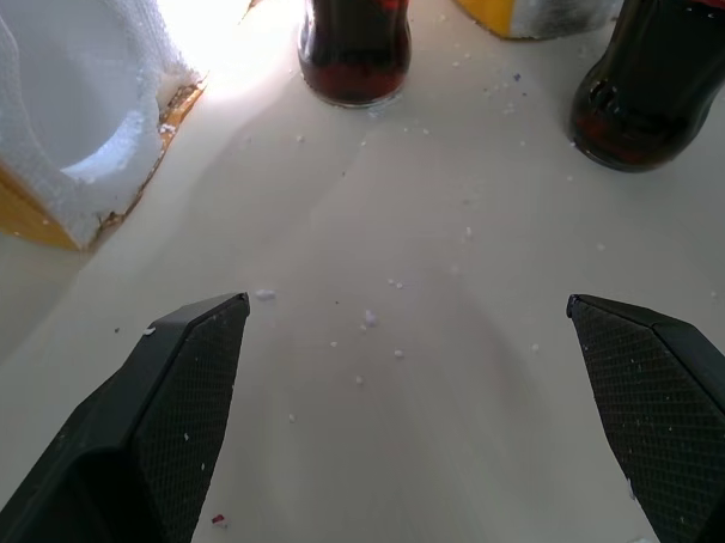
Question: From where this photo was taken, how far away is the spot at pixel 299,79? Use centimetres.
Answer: Roughly 25.3 cm.

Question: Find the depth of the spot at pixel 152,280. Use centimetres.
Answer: The camera is 18.5 cm from the spot at pixel 152,280.

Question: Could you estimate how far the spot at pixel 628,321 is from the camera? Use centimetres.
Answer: Roughly 8.1 cm.

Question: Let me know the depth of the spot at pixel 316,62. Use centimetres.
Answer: The camera is 23.0 cm from the spot at pixel 316,62.

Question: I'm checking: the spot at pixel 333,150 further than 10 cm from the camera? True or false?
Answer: true

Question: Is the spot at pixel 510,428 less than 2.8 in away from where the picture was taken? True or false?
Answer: false

